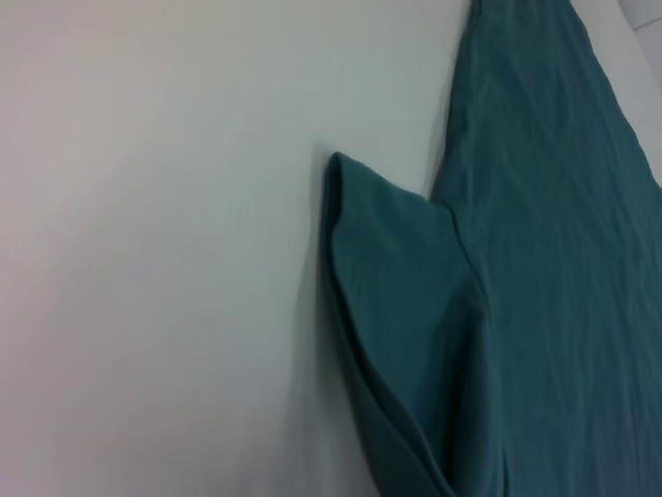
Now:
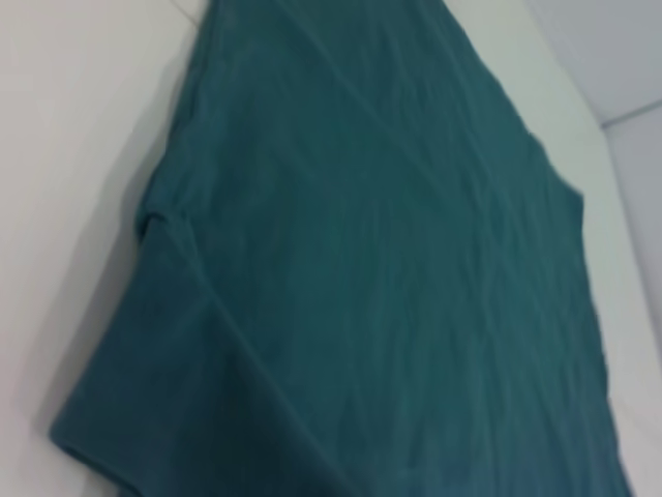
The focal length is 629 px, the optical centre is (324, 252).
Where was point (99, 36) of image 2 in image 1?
[409, 66]
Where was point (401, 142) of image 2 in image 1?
[572, 174]
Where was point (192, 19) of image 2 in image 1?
[451, 55]
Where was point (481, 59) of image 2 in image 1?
[622, 113]
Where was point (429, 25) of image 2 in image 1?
[587, 78]
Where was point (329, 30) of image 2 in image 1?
[526, 75]
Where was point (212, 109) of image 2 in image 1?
[468, 128]
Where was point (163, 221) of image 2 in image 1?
[448, 208]
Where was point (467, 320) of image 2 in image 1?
[618, 334]
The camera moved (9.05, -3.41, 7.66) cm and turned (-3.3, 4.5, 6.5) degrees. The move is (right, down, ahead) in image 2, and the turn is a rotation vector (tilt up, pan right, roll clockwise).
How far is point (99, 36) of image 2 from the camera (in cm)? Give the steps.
Match in image 1: (409, 66)
Lens distortion: small
Corrected for the turn = (409, 66) rotated by (3.3, -4.5, -6.5) degrees = (336, 21)
Disparity in x = 336 - 99 = 237 px
Pixels from centre = 336 - 324 = 12 px
Depth = (focal length * move right - pixels from centre * move ahead) / disparity = (629 * 9.05 - 12 * 7.66) / 237 = (5692.45 - 91.92) / 237 = 5600.53 / 237 = 23.6 cm
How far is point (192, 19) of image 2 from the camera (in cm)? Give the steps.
Match in image 1: (451, 55)
Lens distortion: small
Corrected for the turn = (451, 55) rotated by (3.3, -4.5, -6.5) degrees = (377, 6)
Disparity in x = 377 - 192 = 185 px
Pixels from centre = 377 - 324 = 53 px
Depth = (focal length * move right - pixels from centre * move ahead) / disparity = (629 * 9.05 - 53 * 7.66) / 185 = (5692.45 - 405.98) / 185 = 5286.47 / 185 = 28.6 cm
